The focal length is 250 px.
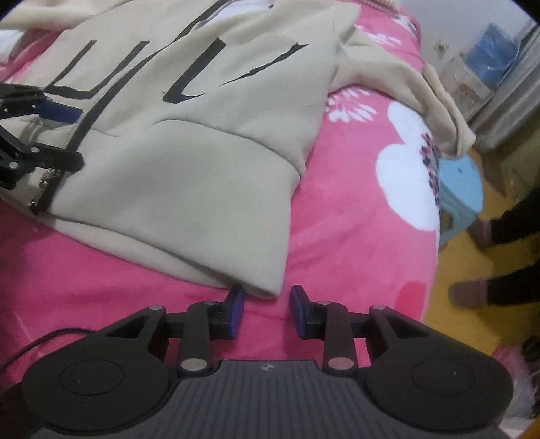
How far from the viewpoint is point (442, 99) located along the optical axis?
262 mm

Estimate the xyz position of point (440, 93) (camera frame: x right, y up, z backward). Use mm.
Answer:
(251, 205, -265)

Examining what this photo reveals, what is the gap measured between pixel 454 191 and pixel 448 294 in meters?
0.427

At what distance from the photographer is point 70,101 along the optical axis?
0.197 meters

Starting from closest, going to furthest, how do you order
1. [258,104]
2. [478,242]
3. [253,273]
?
[253,273], [258,104], [478,242]

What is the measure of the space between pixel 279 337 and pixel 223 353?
3.9 centimetres

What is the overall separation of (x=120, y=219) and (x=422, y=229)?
0.259 meters

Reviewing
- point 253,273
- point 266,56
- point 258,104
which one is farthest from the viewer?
point 266,56

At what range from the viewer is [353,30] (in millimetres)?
280

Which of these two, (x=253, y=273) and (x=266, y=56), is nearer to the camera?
(x=253, y=273)

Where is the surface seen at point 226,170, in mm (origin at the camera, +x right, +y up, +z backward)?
(-28, 41, -163)

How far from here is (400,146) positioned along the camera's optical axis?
0.241 metres

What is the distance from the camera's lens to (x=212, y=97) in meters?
0.174

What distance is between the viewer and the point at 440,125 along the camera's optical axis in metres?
0.259

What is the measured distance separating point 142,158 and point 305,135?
0.122 meters

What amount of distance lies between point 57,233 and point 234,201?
153 mm

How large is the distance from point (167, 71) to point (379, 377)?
30.4cm

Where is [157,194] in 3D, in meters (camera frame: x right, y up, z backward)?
(-0.076, 0.027, -0.160)

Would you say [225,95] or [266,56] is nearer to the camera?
[225,95]

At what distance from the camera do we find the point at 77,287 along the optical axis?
14.3 cm

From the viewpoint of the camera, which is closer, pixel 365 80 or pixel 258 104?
pixel 258 104

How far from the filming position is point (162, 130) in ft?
0.538

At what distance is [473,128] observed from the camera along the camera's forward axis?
1.087 meters
